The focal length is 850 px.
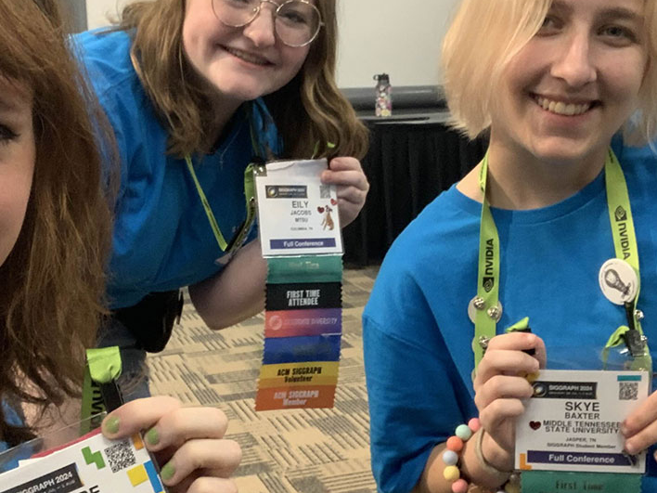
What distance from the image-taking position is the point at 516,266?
4.23 ft

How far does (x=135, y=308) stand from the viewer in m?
1.86

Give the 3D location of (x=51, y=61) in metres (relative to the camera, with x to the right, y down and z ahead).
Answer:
(-0.27, -0.18, 0.83)

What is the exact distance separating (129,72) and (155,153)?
17cm

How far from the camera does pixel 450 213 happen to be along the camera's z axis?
1358 mm

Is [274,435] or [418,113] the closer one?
[274,435]

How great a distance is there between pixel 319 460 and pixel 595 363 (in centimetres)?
209

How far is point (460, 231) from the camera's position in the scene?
1.32 m

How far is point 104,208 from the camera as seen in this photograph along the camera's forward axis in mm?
1053

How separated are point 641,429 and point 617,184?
39 cm

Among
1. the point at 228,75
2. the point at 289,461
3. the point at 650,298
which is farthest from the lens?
the point at 289,461

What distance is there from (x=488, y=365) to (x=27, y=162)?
60cm

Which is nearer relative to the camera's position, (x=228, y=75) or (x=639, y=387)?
(x=639, y=387)

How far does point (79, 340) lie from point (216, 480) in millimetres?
292

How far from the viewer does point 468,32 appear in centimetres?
134

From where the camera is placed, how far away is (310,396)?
61.8 inches

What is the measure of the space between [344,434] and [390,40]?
3790mm

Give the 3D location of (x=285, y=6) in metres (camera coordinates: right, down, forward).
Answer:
(-0.08, -0.46, 1.62)

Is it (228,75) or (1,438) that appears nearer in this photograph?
(1,438)

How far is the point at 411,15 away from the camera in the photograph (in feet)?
20.7

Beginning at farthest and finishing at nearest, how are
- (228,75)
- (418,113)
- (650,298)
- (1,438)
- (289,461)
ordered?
(418,113), (289,461), (228,75), (650,298), (1,438)

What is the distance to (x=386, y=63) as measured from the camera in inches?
248

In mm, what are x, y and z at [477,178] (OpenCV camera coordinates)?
(240, -109, 1375)
